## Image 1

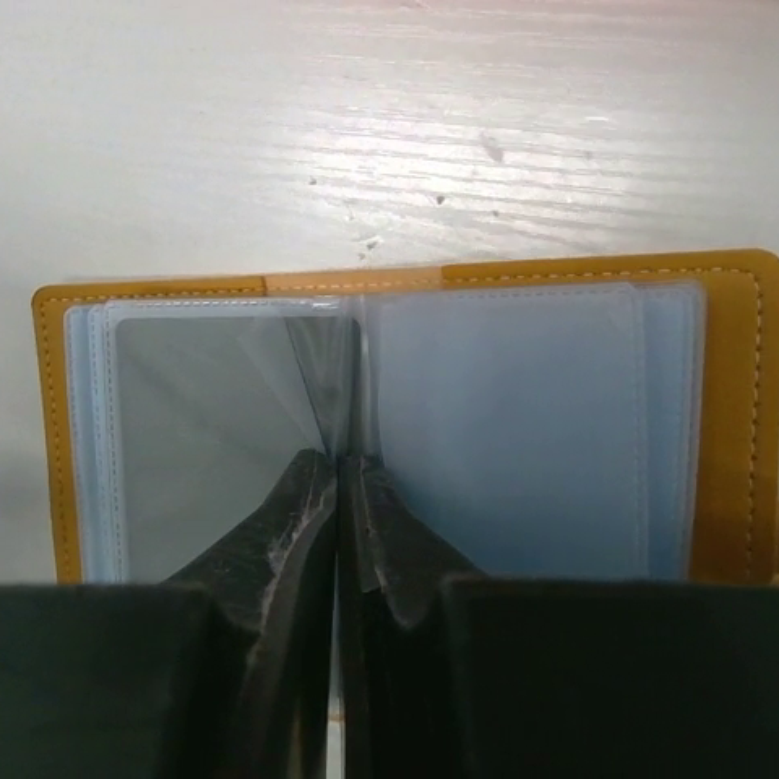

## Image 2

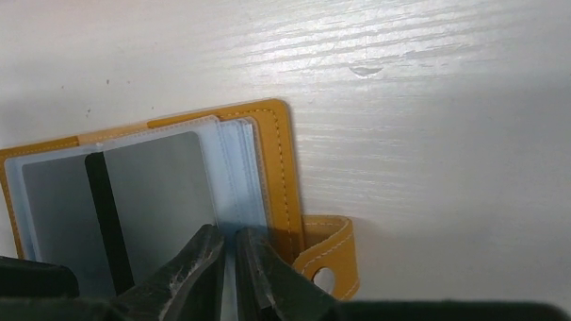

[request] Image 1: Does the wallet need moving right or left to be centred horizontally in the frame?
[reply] Left
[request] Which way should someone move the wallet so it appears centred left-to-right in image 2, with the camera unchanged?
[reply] Right
